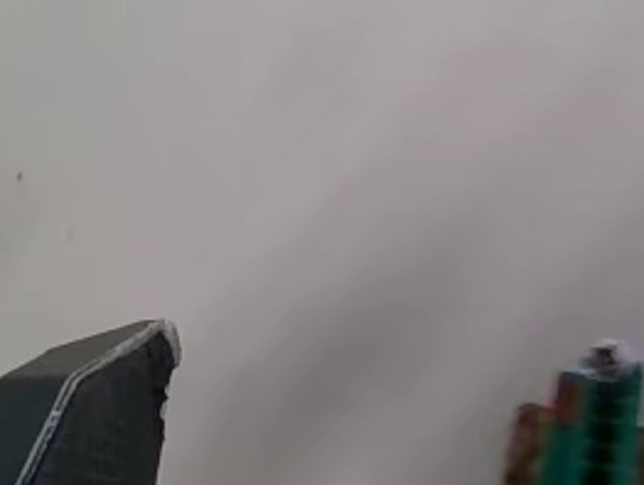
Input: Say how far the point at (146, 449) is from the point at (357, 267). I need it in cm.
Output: They're about 6.9 cm apart.
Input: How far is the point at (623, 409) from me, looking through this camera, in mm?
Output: Around 119 mm.
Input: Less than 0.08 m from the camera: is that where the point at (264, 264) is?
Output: nope
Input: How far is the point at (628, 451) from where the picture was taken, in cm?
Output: Its depth is about 11.6 cm.
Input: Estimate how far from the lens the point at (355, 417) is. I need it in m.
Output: I'd say 0.138 m.
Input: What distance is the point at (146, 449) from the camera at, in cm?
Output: The camera is 9.4 cm from the point at (146, 449).
